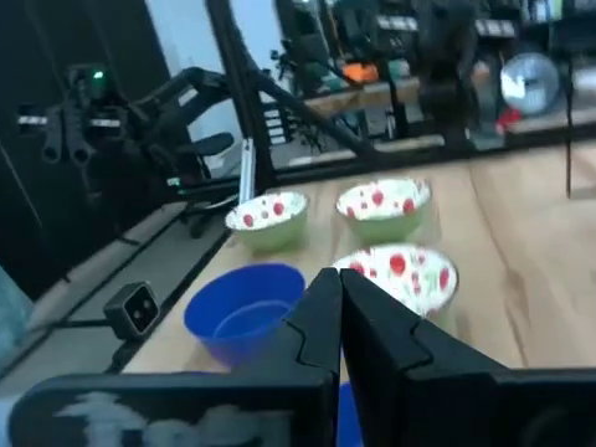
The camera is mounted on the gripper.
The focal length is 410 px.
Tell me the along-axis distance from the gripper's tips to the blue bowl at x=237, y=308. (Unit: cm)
Approx. 28.4 centimetres.
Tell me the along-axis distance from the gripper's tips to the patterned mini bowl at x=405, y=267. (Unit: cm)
Approx. 25.1 centimetres.
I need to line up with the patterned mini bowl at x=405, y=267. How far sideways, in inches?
3.2 inches right, roughly.
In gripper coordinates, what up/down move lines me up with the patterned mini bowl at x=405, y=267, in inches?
It's 4.7 inches down in the gripper's frame.
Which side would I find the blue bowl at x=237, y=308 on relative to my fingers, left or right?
Hmm, left.
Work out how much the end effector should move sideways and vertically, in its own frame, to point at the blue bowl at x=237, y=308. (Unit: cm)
The gripper should go 8.9 centimetres left and 18.5 centimetres down.
